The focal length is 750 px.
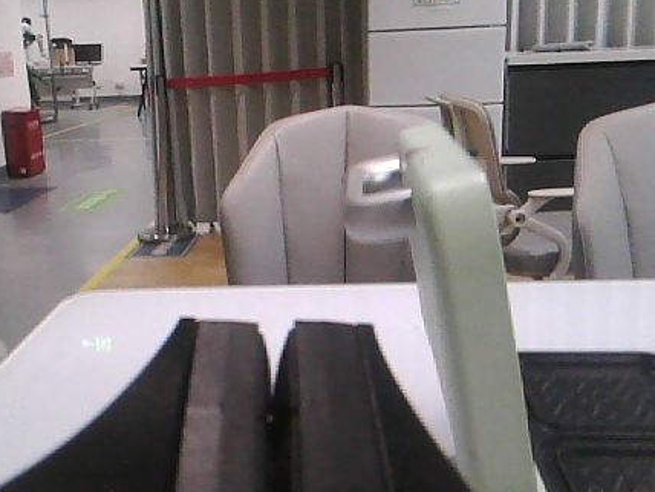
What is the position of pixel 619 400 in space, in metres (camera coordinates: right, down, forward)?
(0.202, 0.107, 0.548)

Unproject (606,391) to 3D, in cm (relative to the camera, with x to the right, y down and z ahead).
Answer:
(19.8, 10.3, 56.1)

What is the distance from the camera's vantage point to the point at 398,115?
153.5 cm

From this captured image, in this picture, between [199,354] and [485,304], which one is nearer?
[199,354]

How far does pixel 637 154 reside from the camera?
4.526 feet

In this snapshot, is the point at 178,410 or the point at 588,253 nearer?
the point at 178,410

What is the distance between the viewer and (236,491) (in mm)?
80

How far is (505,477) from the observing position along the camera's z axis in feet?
1.19

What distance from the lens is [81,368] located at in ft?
2.43

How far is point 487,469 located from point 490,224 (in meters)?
0.12

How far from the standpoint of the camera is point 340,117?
60.24 inches

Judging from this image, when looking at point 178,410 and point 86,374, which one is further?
point 86,374

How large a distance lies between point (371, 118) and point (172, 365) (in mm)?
1450

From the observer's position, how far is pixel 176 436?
8.6 cm

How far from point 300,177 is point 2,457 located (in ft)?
3.21

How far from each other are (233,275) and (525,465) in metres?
1.13

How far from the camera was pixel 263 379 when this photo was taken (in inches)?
4.10

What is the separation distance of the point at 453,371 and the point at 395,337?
0.44 m

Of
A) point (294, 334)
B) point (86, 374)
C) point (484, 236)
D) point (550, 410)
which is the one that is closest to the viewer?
point (294, 334)

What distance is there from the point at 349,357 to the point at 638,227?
4.510 ft

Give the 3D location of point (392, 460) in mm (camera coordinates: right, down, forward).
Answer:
(7, 24, 85)

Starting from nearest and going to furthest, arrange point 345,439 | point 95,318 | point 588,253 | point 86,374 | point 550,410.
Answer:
point 345,439 < point 550,410 < point 86,374 < point 95,318 < point 588,253

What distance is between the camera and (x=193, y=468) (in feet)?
0.27
